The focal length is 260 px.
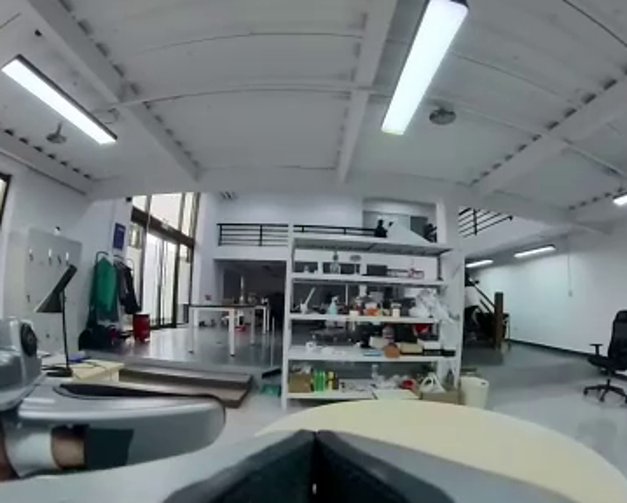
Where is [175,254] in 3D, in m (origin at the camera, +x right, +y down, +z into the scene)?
(-3.123, -0.014, 5.609)

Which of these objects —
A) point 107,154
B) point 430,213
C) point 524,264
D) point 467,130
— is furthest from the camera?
point 430,213

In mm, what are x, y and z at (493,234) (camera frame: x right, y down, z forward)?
(3662, -452, 4800)

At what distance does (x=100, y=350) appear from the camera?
3020 millimetres

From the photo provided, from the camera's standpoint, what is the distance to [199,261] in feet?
17.403

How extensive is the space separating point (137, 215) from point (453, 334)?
588.9 cm

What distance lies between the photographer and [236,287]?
5.800 metres

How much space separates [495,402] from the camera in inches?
92.69

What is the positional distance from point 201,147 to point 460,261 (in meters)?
3.263

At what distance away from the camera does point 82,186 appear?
10.343ft

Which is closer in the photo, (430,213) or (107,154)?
(107,154)

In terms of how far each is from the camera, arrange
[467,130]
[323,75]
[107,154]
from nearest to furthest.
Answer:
[323,75], [467,130], [107,154]

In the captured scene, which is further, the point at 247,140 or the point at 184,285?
the point at 184,285

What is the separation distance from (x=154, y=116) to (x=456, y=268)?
3.598 m

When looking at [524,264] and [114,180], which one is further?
[524,264]

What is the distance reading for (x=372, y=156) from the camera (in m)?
3.020

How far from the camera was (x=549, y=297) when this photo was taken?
4058mm

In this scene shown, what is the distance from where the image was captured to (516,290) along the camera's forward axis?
15.825 ft

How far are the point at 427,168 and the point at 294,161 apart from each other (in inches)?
64.56

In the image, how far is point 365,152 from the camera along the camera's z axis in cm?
295.2

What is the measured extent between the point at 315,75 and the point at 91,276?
407.3cm

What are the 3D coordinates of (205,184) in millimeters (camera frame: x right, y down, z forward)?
(-1400, -905, 3320)

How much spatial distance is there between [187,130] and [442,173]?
3.017 metres
